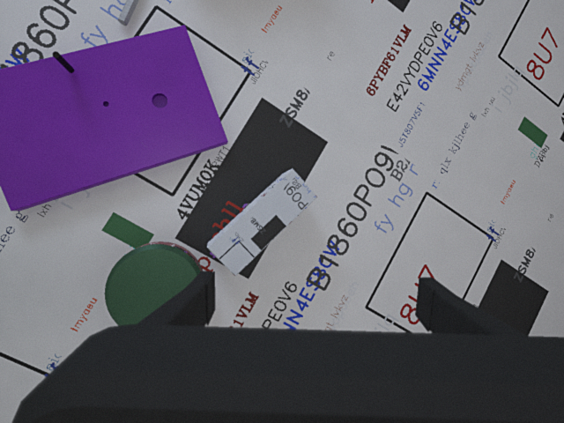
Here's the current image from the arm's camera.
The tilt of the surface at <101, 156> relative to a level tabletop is 0°.
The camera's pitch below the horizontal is 78°.
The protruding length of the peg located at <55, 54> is 30 mm.
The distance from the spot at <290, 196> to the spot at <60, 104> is 223 mm.
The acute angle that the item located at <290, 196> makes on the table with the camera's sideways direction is 43°.
